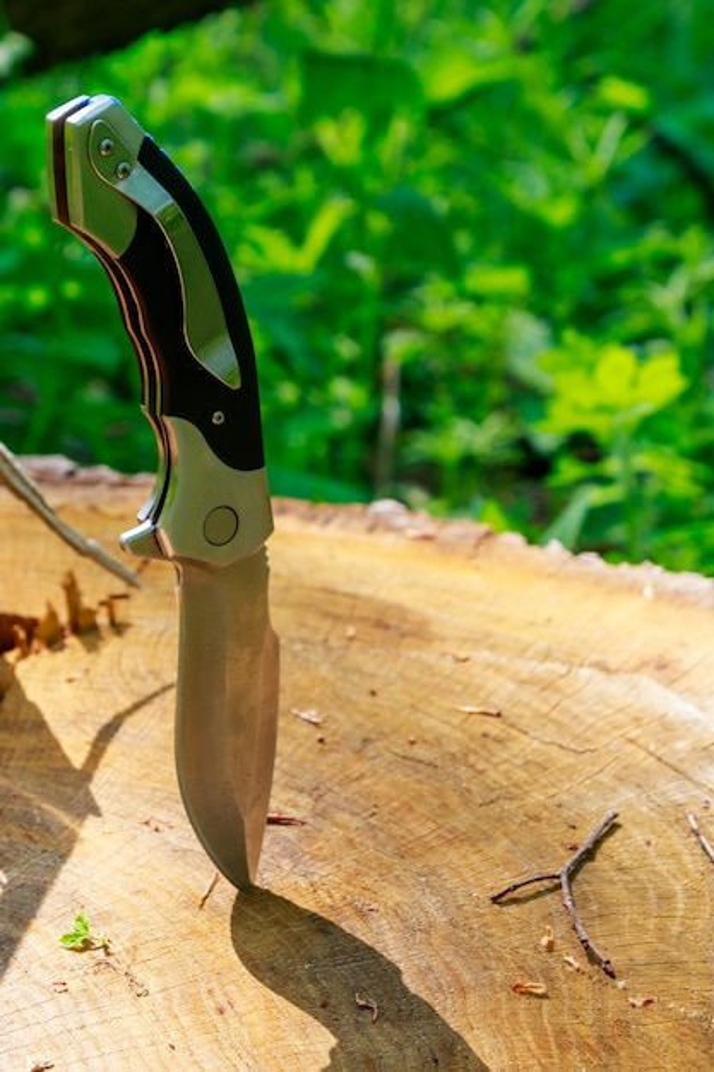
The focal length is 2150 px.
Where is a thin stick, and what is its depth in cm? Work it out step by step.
Position in the image: (567, 891)
Endpoints: (605, 815), (605, 973)
Size in the image = 973 - 815 = 158 px
True size ≈ 4.3 cm
Depth = focal length × true size / size in the image = 2150 × 4.3 / 158 = 58.5 cm
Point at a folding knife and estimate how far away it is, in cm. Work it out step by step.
Position in the image: (190, 459)
Endpoints: (115, 103), (252, 877)
Size in the image = √((252 - 115)² + (877 - 103)²) = 786 px
True size ≈ 20.2 cm
Depth = focal length × true size / size in the image = 2150 × 20.2 / 786 = 55.3 cm
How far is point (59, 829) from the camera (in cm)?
61.0
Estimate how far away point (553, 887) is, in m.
0.591
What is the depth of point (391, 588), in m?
0.748
